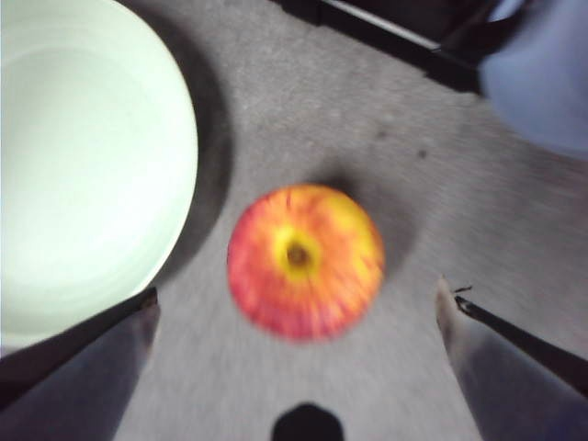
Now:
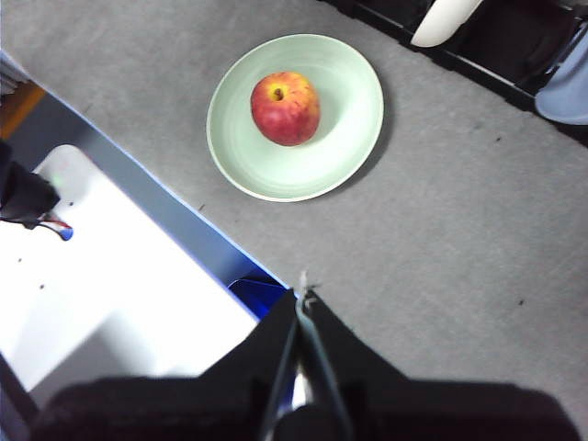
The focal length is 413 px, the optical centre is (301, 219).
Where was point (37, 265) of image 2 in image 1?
out of view
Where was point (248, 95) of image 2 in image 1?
out of view
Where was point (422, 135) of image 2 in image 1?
[286, 162]
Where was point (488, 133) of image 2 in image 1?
[402, 145]
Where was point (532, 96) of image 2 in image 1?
[473, 66]
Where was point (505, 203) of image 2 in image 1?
[447, 276]
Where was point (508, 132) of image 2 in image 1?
[438, 139]
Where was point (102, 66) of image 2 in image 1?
out of view
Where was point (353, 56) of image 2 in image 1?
[125, 20]
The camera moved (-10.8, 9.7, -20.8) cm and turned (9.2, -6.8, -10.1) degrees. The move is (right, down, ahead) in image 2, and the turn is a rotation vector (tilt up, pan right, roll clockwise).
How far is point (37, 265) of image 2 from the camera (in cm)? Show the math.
Match in image 1: out of view, so can't triangulate
Depth by eye ≈ 49.7 cm
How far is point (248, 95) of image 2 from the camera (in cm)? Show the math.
Match in image 1: out of view, so can't triangulate
Depth by eye ≈ 49.1 cm
